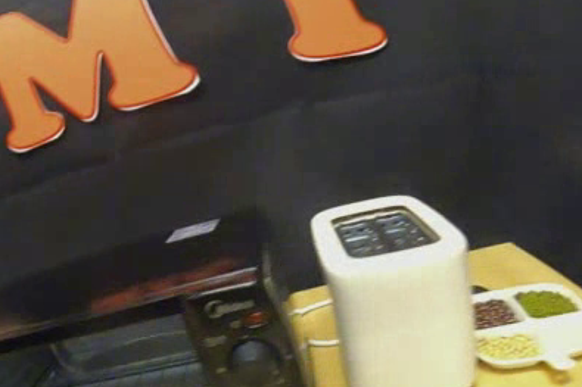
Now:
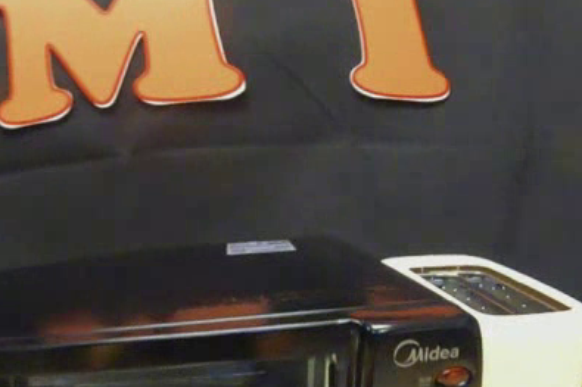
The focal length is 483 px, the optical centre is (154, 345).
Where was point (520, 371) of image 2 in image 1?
[401, 300]
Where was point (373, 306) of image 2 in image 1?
[204, 278]
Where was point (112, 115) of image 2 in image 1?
[98, 125]
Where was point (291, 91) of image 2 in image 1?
[241, 73]
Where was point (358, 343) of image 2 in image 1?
[188, 306]
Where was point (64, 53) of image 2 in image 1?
[44, 82]
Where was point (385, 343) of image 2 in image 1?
[200, 304]
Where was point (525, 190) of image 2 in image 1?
[488, 115]
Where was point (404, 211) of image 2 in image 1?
[370, 157]
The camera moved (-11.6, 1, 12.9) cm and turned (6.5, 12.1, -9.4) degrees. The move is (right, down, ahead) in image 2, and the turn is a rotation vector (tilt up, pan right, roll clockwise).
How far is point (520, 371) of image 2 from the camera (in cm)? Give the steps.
Match in image 1: (401, 300)
Lens distortion: too large to triangulate
Depth ≈ 23.7 cm
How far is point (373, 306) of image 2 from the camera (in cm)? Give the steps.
Match in image 1: (204, 278)
Lens distortion: too large to triangulate
Depth ≈ 17.4 cm
